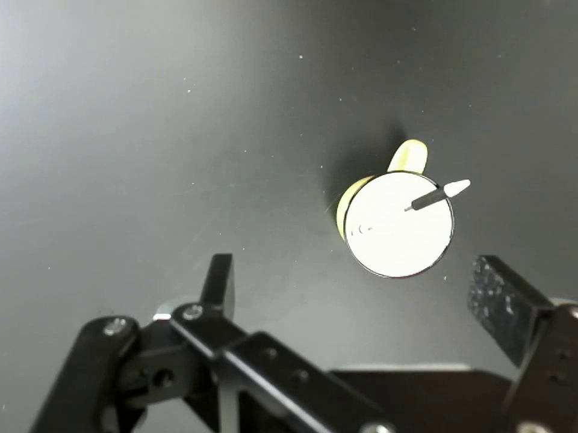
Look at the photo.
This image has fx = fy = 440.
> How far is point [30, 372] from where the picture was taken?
Roughly 48.0cm.
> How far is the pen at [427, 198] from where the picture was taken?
Roughly 38.5cm.
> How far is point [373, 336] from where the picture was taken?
Roughly 48.6cm.
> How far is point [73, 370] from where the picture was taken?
Roughly 9.1cm.
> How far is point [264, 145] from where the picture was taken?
Roughly 46.3cm.
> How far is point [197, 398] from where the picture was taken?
Roughly 11.4cm.
